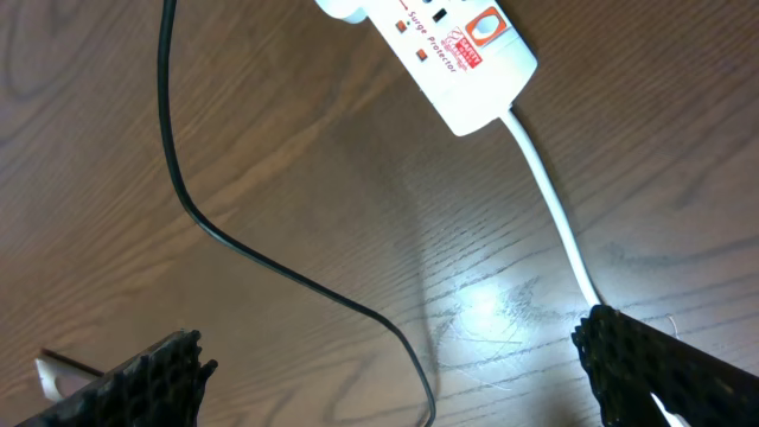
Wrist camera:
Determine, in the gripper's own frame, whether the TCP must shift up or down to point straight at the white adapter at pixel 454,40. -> Move up.
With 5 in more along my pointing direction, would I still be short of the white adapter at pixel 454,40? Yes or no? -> yes
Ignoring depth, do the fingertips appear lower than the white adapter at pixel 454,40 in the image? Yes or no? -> Yes.
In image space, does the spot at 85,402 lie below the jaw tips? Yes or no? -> Yes.
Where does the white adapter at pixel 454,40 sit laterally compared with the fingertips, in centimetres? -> Probably 4.7 cm right.
